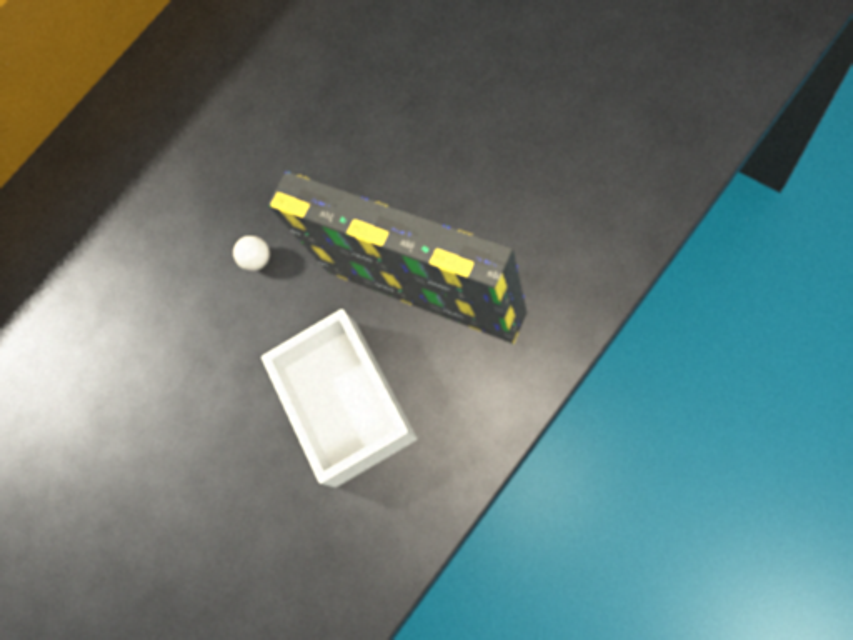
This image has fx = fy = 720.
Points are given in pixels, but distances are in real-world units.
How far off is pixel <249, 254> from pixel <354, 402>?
8.3 inches

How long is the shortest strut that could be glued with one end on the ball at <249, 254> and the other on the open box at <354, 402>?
4.5 inches

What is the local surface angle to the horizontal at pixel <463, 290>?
90°

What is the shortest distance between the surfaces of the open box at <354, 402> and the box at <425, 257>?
1.7 inches

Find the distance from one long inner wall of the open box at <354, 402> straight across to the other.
3.4 inches

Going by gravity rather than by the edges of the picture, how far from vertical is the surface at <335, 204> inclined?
90°

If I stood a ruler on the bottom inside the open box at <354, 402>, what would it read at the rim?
1.6 inches

